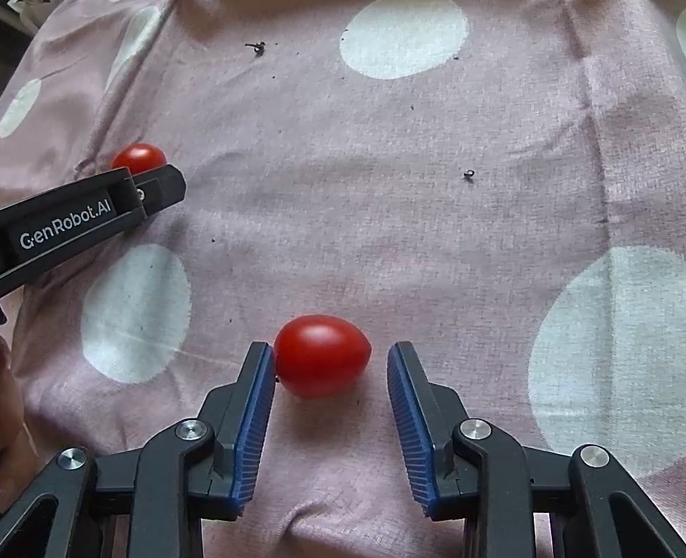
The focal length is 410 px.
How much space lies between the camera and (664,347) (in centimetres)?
9.0

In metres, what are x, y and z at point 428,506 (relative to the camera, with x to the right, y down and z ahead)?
(0.017, 0.044, 0.068)

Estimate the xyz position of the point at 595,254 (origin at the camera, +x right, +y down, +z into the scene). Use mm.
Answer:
(82, -7, 115)

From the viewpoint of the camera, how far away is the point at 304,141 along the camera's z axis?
17.6cm

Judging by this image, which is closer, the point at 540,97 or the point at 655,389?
the point at 655,389

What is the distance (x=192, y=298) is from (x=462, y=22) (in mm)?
188

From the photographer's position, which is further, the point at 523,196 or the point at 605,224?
the point at 523,196

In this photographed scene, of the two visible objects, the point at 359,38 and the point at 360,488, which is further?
the point at 359,38

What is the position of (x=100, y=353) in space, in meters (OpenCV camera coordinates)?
(-0.115, 0.038, 0.168)

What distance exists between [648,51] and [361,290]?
5.97 inches

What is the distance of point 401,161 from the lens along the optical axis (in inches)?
6.28

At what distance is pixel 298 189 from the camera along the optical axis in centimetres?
17.0

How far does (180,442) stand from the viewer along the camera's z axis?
2.92 inches

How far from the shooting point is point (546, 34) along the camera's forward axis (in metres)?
0.152

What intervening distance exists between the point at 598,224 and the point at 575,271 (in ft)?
0.059

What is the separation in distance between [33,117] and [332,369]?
356mm

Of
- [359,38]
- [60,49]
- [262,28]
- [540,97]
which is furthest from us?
[60,49]

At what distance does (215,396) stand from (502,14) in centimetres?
21.3

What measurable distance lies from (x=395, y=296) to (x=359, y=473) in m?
0.062

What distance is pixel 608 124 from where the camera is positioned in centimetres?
11.8

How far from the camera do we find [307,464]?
12.8cm

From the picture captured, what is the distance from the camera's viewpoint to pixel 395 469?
12.2cm

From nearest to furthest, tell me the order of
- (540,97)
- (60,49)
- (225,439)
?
(225,439) < (540,97) < (60,49)
